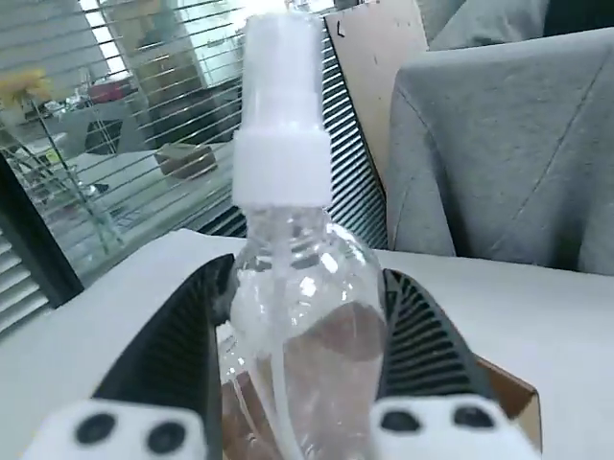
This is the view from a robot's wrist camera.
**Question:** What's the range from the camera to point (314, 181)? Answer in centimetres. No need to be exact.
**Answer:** Point (314, 181) sits about 12 centimetres away.

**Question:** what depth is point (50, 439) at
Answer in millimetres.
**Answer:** It's 70 millimetres away.

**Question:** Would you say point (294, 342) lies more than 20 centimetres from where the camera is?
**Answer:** no

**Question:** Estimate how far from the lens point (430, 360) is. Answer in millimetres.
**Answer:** Approximately 93 millimetres.

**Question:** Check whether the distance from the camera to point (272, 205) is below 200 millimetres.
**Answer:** yes

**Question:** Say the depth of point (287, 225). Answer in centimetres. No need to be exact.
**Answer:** Somewhere near 12 centimetres.

